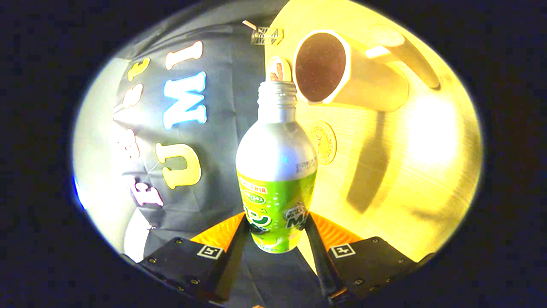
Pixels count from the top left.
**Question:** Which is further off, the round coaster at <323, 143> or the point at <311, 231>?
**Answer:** The round coaster at <323, 143>.

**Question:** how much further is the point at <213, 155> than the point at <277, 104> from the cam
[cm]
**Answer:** 63.8 centimetres.

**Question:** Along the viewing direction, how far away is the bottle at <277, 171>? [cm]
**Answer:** 8.2 centimetres.

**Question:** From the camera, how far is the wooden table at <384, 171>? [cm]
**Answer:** 14.9 centimetres.

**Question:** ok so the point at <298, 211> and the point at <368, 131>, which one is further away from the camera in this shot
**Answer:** The point at <368, 131>.

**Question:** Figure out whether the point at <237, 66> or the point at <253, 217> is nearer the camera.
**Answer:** The point at <253, 217>.

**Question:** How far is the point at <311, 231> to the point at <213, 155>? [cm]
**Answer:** 73.3 centimetres.

